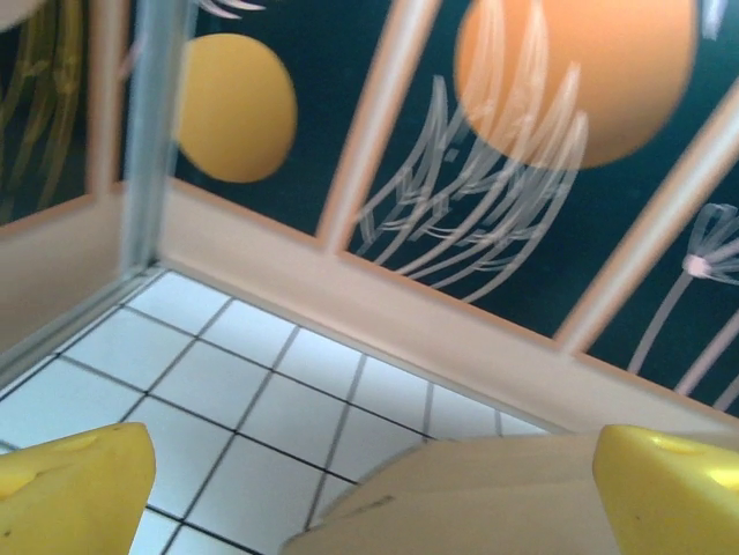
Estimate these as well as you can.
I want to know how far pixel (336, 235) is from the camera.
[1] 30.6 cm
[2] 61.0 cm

2

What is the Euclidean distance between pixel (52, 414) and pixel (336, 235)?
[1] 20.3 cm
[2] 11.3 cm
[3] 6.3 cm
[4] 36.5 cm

4

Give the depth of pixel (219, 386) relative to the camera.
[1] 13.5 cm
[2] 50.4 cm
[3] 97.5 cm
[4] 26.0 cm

2

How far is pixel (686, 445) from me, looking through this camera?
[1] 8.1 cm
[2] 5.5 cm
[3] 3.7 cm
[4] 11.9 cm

1

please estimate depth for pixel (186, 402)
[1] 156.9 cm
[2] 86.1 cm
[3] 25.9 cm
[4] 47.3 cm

4

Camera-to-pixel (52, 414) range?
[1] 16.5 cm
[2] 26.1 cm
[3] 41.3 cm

3

